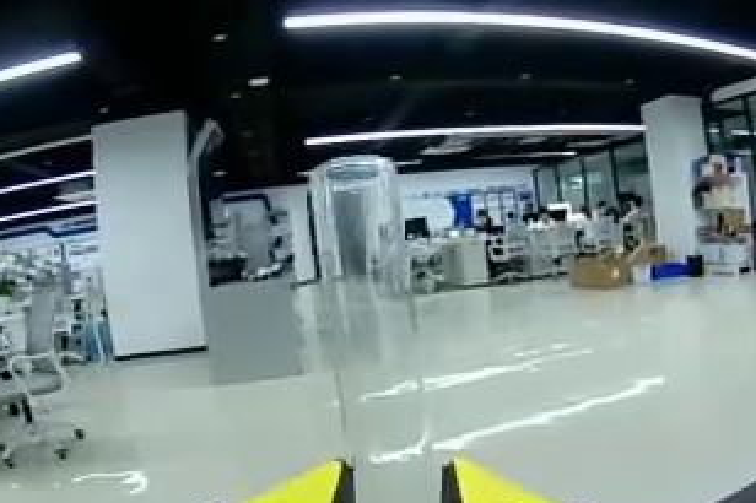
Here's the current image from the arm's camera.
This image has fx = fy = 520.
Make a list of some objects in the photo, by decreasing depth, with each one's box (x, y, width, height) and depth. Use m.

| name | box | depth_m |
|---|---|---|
| white desk | [434, 236, 54, 51] | 5.812 |
| white office chair | [488, 233, 42, 52] | 5.809 |
| cardboard box | [569, 255, 62, 35] | 5.775 |
| cardboard box | [707, 209, 42, 27] | 5.653 |

